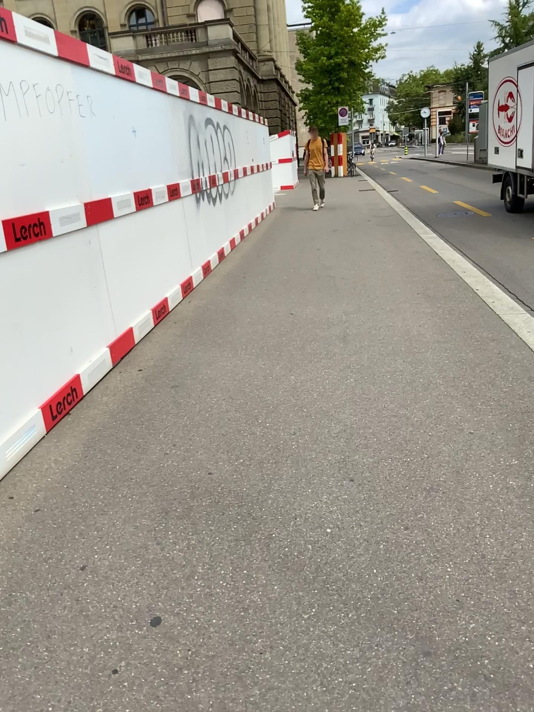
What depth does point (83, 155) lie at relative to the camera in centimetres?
388

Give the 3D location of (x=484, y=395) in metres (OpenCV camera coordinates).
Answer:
(1.22, 0.23, 3.34)

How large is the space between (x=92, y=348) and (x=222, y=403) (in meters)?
1.07

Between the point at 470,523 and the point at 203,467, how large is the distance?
3.88 ft

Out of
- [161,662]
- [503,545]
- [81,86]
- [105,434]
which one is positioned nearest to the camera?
[161,662]

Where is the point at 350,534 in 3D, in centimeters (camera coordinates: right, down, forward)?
(31, 67, 221)

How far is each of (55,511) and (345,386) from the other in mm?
1803

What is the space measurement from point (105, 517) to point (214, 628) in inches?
31.1

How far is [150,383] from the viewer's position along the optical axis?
3793mm

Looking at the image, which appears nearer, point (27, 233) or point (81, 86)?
point (27, 233)

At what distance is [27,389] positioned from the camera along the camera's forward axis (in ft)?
10.2

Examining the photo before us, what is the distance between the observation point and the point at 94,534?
230cm

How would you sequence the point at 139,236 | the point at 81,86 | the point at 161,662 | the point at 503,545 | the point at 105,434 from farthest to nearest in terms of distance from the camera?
the point at 139,236 > the point at 81,86 > the point at 105,434 > the point at 503,545 > the point at 161,662

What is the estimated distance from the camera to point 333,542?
2168 millimetres

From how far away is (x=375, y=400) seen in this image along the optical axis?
11.0 feet

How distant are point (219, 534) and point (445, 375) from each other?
1967mm

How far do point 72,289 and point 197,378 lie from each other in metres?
0.95

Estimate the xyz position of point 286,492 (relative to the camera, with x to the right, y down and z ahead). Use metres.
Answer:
(0.08, 0.59, 2.50)

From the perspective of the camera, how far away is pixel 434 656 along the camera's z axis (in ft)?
5.49

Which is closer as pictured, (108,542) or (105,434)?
(108,542)

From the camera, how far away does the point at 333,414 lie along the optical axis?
3.20 metres

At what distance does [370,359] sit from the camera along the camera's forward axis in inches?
157
